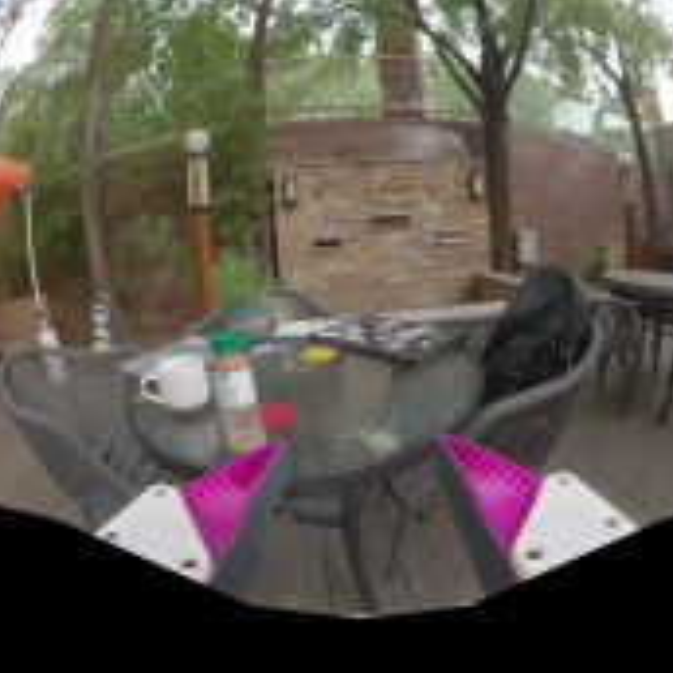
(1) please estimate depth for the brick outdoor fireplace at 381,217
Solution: Maybe 138.3 in.
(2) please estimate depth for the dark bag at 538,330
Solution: Maybe 28.3 in.
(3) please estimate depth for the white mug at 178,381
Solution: Maybe 20.4 in.
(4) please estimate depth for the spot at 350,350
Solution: Maybe 31.4 in.
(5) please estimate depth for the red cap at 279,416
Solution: Maybe 20.9 in.
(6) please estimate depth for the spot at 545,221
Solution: Maybe 149.7 in.
